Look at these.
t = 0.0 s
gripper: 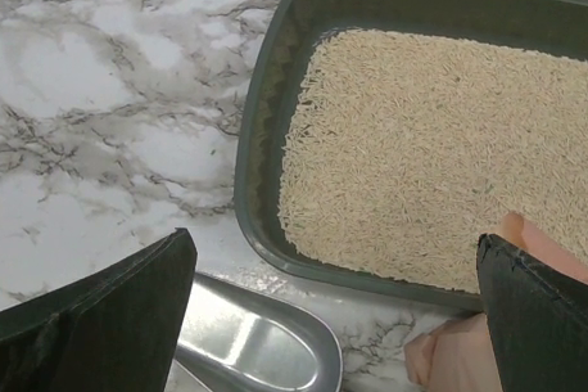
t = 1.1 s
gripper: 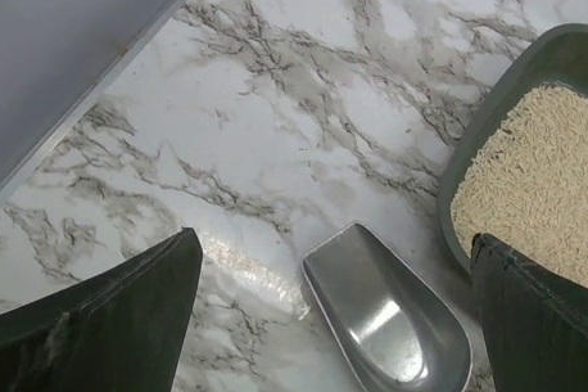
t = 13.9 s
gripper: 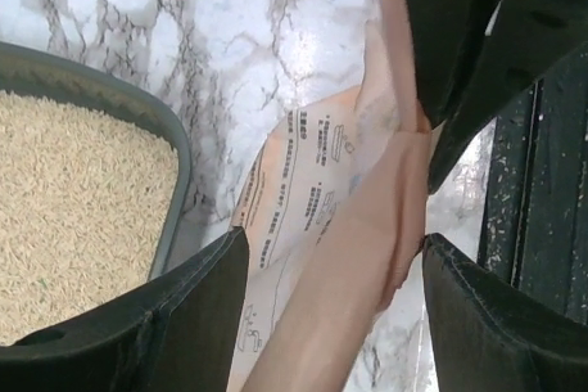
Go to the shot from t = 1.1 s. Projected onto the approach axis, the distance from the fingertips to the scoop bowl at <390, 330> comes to 7 cm.
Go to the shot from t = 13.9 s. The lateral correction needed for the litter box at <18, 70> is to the left.
